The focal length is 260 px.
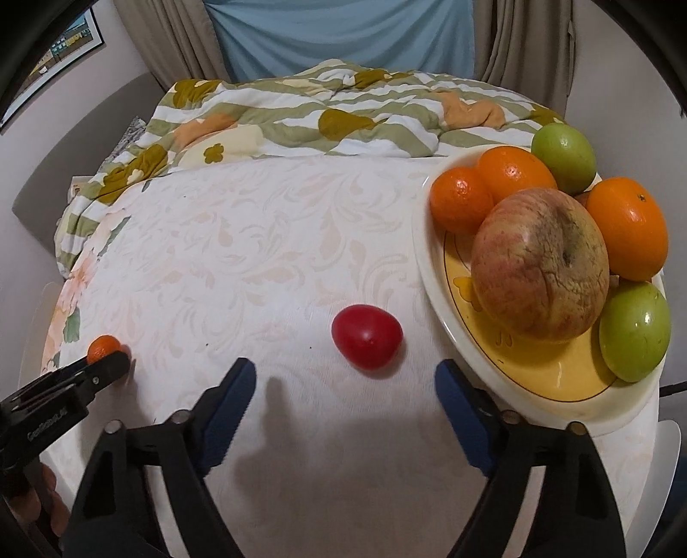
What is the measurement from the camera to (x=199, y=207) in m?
0.218

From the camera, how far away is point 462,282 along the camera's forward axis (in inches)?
5.38

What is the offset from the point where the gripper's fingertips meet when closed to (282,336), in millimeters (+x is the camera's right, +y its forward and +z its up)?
(-36, 15, 12)

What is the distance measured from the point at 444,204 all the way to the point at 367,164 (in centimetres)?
11.3

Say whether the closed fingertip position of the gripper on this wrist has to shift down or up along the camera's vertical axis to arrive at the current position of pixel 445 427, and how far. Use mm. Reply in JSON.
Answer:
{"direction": "down", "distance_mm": 29}

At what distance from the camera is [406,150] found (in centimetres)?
43.4

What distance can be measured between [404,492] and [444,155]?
59.9 cm

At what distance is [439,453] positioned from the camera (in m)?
0.104

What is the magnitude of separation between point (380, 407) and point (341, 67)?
1.184m

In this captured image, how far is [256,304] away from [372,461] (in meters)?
0.112

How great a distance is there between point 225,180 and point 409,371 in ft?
0.794

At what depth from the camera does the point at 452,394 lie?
89 millimetres

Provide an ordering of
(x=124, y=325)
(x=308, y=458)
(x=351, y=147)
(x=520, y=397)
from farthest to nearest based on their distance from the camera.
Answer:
(x=351, y=147) → (x=124, y=325) → (x=308, y=458) → (x=520, y=397)

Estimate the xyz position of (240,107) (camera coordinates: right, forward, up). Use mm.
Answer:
(-337, 650, 602)

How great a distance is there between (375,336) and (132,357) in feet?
0.612

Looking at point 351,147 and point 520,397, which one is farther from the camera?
point 351,147

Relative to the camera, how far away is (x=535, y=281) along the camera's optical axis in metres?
0.074

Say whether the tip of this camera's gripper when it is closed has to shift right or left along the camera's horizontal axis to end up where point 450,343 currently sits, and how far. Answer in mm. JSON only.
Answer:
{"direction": "right", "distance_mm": 54}

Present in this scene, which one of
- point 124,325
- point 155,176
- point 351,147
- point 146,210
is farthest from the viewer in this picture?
point 155,176

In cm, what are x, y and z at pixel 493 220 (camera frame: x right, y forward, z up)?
(5.9, 9.0, 2.9)

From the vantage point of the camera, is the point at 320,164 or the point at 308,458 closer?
the point at 308,458

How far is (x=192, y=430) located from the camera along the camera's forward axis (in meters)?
0.063

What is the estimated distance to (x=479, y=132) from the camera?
1.725ft

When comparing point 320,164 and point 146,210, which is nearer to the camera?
point 320,164

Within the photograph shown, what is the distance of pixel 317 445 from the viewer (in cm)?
11.4

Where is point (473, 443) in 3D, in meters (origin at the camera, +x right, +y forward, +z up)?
(0.041, 0.067, -0.048)

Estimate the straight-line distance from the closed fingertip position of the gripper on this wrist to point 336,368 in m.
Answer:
0.006
